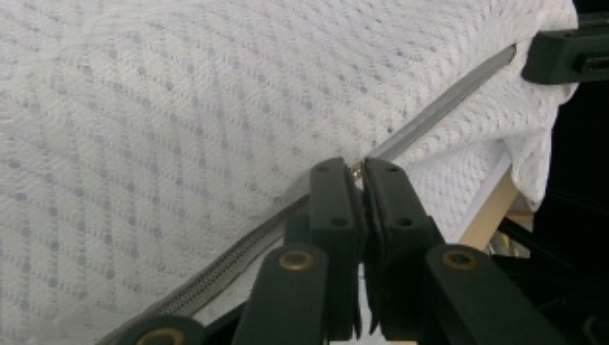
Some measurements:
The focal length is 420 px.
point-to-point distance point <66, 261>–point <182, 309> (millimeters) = 30
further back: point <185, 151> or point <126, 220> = point <185, 151>
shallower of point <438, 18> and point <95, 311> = point <95, 311>
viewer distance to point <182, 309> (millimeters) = 108
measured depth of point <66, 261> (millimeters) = 96
